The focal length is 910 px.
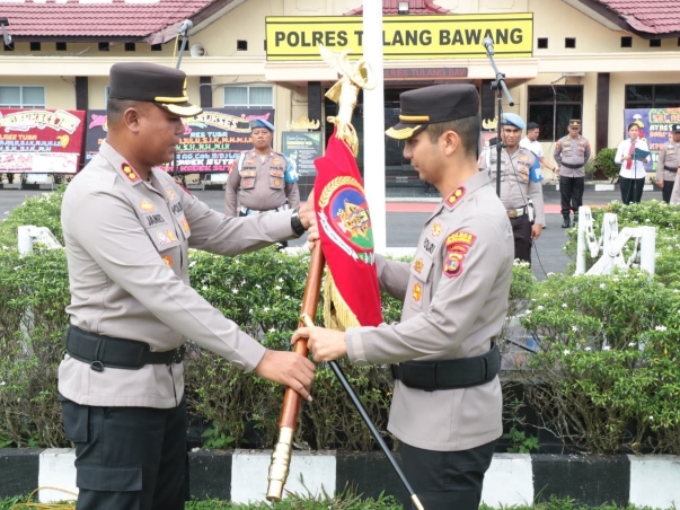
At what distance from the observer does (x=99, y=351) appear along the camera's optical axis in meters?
2.85

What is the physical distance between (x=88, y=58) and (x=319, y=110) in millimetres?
6905

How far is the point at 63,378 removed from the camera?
2959 millimetres

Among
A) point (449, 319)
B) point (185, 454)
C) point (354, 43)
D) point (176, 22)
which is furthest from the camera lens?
point (176, 22)

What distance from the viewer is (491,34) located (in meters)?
20.9

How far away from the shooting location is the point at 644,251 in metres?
5.02

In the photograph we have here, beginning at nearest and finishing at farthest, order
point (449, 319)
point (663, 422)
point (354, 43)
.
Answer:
point (449, 319) → point (663, 422) → point (354, 43)

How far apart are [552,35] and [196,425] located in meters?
22.8

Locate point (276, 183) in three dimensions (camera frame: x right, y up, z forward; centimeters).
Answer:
(-72, 82, 1039)

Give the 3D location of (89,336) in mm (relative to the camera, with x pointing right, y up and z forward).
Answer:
(-794, -259, 2874)

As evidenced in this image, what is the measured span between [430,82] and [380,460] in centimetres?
1889

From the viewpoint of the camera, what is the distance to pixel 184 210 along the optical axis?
137 inches

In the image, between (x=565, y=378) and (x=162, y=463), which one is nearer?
(x=162, y=463)

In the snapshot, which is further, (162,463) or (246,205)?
(246,205)

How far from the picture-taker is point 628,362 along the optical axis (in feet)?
13.0

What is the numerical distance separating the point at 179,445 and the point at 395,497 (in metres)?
1.24

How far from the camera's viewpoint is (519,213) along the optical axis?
9.11 m

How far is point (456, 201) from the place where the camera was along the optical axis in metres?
2.82

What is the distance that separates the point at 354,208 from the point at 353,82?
54cm

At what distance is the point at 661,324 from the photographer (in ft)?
13.0

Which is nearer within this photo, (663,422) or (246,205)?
(663,422)

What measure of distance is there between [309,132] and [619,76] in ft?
28.6

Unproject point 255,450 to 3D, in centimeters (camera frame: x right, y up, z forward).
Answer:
(-39, -89, 413)
